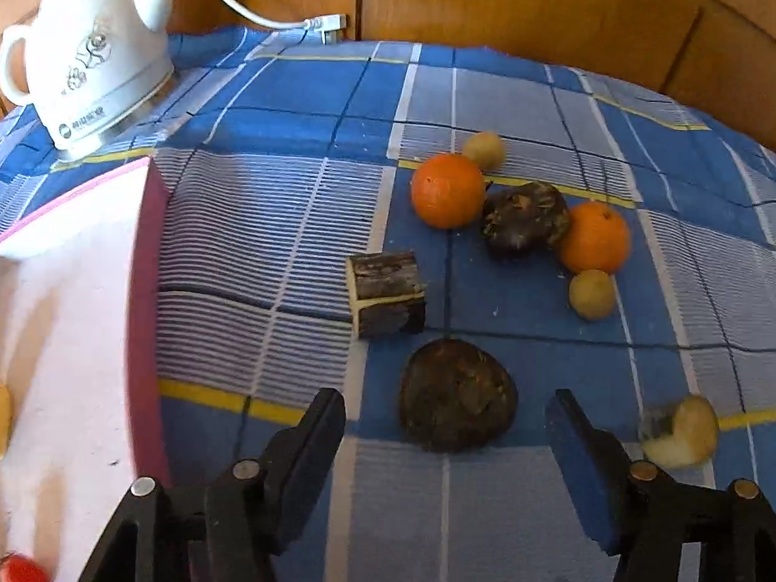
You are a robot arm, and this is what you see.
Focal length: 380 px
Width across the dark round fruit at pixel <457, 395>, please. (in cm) 4 cm
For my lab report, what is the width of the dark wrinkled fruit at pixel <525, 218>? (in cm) 4 cm
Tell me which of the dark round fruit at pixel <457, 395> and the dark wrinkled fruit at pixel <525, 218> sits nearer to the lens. The dark round fruit
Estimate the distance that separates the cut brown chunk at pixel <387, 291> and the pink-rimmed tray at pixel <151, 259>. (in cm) 13 cm
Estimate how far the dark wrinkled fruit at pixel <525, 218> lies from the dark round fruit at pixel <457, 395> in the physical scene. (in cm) 9 cm
